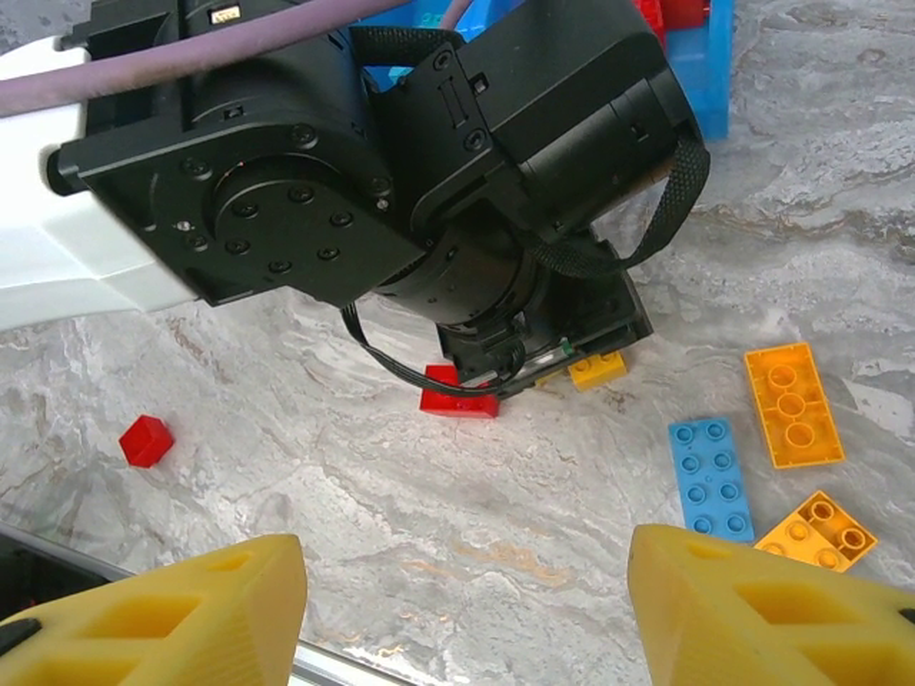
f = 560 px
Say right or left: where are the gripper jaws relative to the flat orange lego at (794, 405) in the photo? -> left
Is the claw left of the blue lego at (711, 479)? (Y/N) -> Y
